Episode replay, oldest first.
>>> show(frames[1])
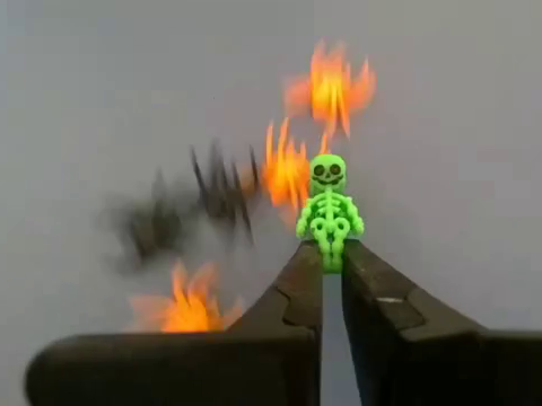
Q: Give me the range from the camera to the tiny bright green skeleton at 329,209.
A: roughly 10.4 centimeters
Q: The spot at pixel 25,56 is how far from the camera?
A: roughly 15.5 centimeters
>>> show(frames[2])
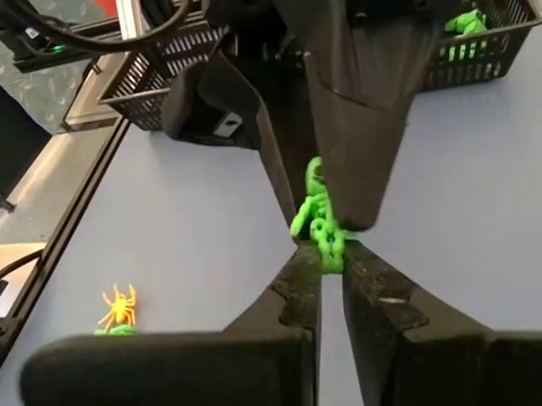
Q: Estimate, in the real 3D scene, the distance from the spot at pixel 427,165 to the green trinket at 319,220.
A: roughly 17.8 centimeters
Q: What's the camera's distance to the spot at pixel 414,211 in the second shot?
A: roughly 23.7 centimeters
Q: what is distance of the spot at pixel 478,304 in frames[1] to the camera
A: roughly 11.3 centimeters
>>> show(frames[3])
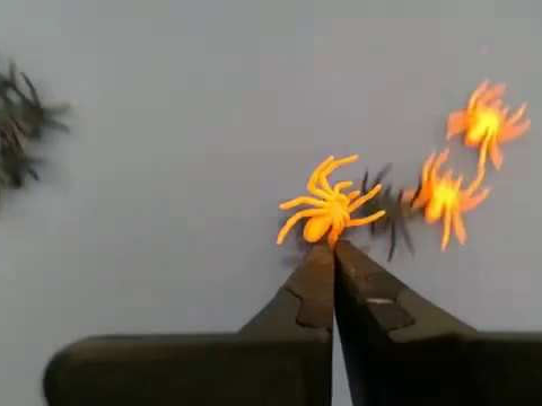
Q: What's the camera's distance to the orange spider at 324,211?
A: roughly 13.5 centimeters
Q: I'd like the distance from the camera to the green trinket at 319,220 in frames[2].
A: roughly 10.8 centimeters
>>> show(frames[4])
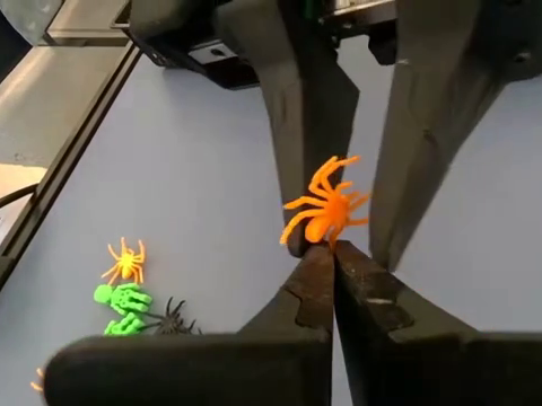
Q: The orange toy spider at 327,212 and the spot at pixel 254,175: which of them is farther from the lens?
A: the spot at pixel 254,175
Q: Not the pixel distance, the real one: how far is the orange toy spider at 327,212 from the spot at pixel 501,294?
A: roughly 14.7 centimeters
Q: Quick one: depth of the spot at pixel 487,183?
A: roughly 22.4 centimeters
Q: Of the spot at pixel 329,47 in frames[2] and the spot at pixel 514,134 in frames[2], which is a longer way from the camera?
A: the spot at pixel 514,134 in frames[2]
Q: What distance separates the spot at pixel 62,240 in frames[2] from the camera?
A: roughly 33.6 centimeters
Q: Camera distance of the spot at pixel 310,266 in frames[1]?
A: roughly 8.6 centimeters
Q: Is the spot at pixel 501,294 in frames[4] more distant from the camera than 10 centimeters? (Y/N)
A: Y
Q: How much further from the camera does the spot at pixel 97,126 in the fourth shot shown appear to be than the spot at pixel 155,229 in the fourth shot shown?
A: roughly 6.9 centimeters
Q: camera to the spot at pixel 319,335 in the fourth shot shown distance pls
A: roughly 5.7 centimeters
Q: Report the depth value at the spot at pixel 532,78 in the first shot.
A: roughly 13.8 centimeters
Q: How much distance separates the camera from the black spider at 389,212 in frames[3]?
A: roughly 14.0 centimeters
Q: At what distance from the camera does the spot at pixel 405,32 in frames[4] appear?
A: roughly 8.9 centimeters
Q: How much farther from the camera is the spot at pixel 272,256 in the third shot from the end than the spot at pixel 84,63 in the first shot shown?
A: 10.2 centimeters
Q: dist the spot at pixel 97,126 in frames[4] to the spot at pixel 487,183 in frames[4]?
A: roughly 31.3 centimeters
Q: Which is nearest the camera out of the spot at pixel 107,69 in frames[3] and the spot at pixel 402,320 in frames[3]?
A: the spot at pixel 402,320 in frames[3]
